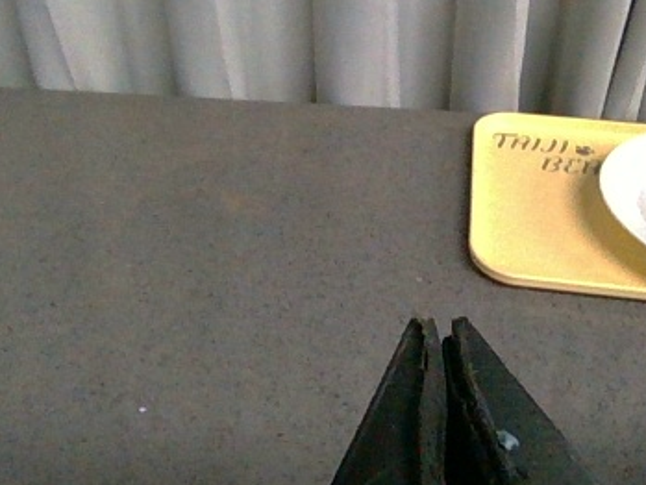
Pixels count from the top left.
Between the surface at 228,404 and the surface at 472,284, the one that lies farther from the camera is the surface at 472,284.
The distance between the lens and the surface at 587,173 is 58.3 cm.
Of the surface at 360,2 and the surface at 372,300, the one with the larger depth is the surface at 360,2.
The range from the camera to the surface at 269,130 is 67.1 cm.
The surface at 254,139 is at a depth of 65.5 cm.
